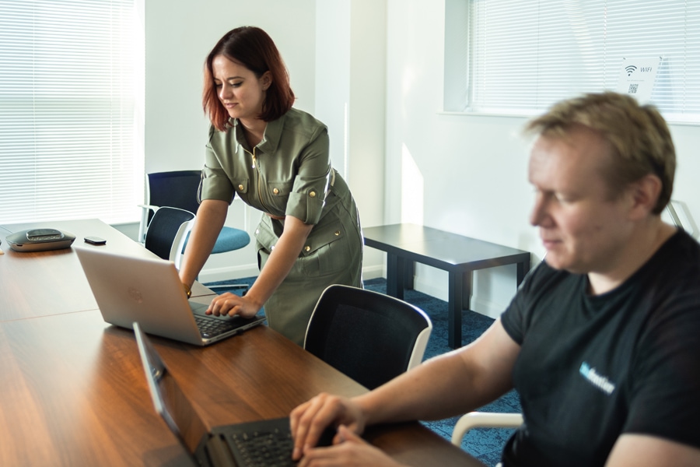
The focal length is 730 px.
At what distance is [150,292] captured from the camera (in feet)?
5.74

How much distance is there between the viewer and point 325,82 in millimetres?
5480

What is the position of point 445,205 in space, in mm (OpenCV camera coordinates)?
(643, -192, 4902)

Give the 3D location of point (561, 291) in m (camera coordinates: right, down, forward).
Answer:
(0.39, 0.11, 1.33)

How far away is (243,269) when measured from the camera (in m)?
5.47

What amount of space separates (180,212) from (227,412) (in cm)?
202

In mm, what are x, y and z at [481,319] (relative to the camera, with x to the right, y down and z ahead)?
(836, 545, 4609)

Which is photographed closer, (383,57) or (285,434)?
(285,434)

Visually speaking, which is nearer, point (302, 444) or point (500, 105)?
point (302, 444)

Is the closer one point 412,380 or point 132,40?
point 412,380

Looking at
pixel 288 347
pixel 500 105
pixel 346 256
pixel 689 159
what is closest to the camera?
pixel 288 347

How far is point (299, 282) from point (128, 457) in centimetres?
130

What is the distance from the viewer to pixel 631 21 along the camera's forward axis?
12.1ft

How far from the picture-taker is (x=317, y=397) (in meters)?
1.30

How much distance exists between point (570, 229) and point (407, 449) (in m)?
0.49

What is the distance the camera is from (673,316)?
107cm

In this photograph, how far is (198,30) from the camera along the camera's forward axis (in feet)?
16.4

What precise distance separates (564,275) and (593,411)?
0.91 ft

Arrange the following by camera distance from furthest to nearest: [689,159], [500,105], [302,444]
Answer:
1. [500,105]
2. [689,159]
3. [302,444]

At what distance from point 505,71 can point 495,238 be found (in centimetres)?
105

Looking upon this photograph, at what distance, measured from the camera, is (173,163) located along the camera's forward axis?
5.07m

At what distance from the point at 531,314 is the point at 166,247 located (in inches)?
89.9

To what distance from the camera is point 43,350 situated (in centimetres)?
182
